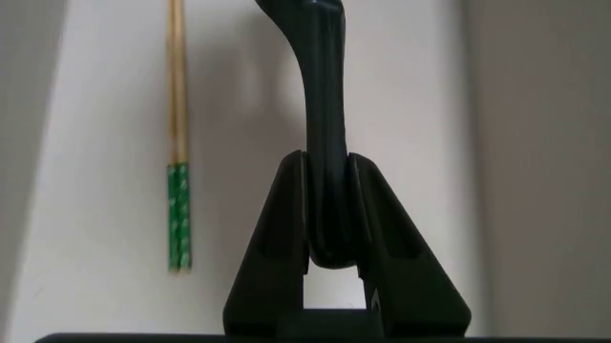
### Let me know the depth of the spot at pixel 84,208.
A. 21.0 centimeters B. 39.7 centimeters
A.

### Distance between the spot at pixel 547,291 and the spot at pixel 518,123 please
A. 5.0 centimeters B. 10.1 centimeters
B.

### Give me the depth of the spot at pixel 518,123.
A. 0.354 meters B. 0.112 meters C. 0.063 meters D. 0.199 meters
D.

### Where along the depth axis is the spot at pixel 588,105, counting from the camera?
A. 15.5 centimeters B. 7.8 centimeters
A.

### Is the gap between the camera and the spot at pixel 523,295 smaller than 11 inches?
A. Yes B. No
A.

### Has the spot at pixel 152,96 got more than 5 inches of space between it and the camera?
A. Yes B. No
A.

